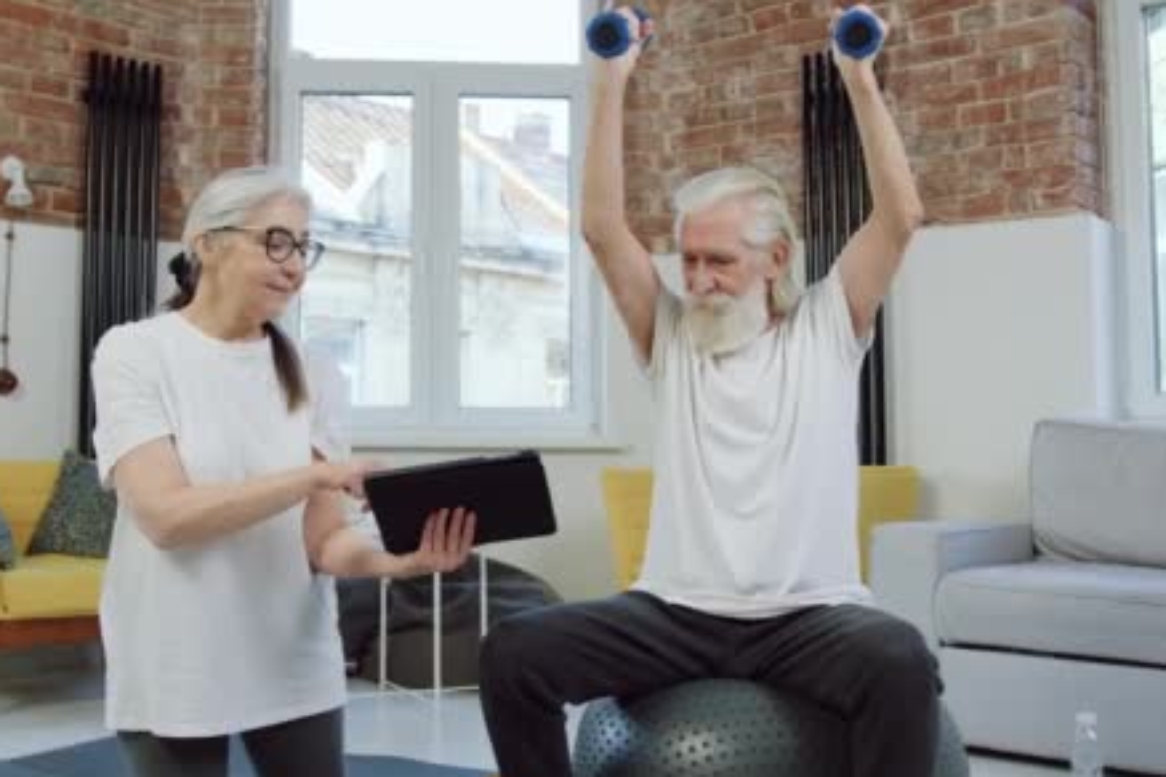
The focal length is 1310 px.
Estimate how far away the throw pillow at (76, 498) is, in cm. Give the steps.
Endpoints: (79, 453), (46, 554)
Actual span ≈ 34.4 cm
Span in pixels = √((79 − 46)² + (554 − 453)²) = 106 px
Depth = focal length × actual span ÷ span in pixels = 1310 × 34.4 ÷ 106 = 425.1 cm
